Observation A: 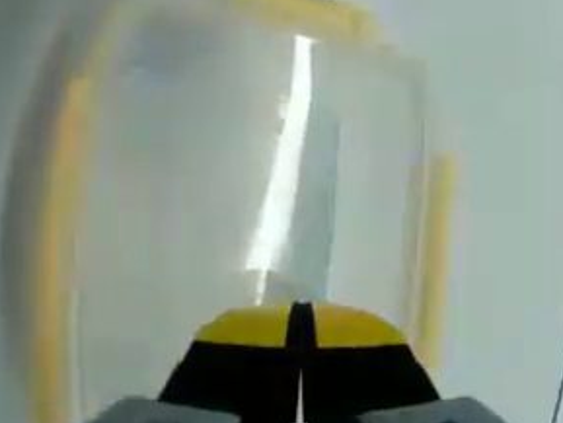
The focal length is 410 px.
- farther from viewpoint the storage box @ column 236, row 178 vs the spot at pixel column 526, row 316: the spot at pixel column 526, row 316
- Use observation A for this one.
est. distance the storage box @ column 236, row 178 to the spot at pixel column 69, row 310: 0.108 m
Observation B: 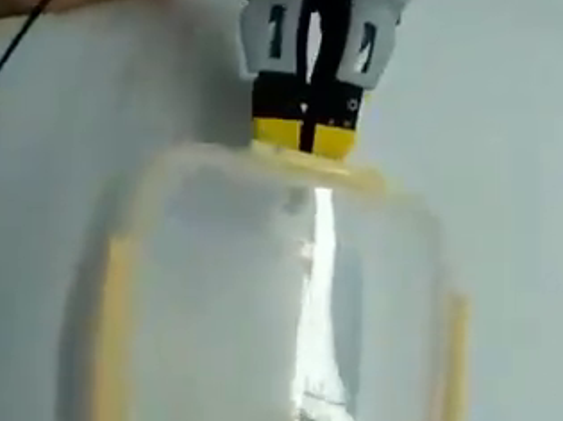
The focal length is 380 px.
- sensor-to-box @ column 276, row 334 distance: 0.201 m
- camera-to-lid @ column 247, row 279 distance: 0.207 m
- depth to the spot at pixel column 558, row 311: 0.289 m
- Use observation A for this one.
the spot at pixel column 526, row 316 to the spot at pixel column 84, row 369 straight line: 0.325 m
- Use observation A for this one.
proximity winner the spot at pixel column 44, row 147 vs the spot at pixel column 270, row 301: the spot at pixel column 44, row 147
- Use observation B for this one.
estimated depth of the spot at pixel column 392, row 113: 0.287 m
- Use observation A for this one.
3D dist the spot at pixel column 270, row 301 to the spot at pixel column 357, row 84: 0.135 m
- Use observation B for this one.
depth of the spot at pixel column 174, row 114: 0.228 m
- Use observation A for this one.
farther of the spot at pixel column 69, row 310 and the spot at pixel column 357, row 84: the spot at pixel column 357, row 84
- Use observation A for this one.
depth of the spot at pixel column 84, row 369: 0.176 m
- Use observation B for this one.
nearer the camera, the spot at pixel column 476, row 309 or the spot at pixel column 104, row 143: the spot at pixel column 104, row 143
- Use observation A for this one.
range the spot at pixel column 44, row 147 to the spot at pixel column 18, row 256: 0.054 m
